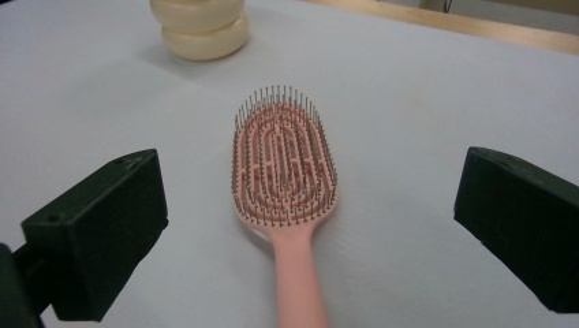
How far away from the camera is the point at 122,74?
32.9 centimetres

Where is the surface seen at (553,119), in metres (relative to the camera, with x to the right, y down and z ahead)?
(0.220, -0.037, 0.245)

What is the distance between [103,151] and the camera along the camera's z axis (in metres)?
0.251

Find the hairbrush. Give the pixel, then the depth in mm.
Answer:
[286,170], 213 mm

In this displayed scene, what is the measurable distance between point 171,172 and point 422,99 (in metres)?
0.229

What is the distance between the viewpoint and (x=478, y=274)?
0.168 m

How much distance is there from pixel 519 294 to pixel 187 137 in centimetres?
25.2

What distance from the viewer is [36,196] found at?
0.223 metres

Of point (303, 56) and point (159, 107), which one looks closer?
point (159, 107)

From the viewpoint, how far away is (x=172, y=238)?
194 millimetres

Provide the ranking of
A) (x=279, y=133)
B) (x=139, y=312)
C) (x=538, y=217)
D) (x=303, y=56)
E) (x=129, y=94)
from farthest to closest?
(x=303, y=56) → (x=129, y=94) → (x=279, y=133) → (x=139, y=312) → (x=538, y=217)

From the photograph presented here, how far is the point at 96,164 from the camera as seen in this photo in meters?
0.241

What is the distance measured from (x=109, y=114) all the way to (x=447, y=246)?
305 mm

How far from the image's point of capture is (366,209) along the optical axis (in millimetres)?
200

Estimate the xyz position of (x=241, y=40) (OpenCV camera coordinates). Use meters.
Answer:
(-0.055, -0.141, 0.339)

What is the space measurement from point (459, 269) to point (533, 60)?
0.856 ft

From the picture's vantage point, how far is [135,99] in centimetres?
29.8

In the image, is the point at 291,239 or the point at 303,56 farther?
the point at 303,56
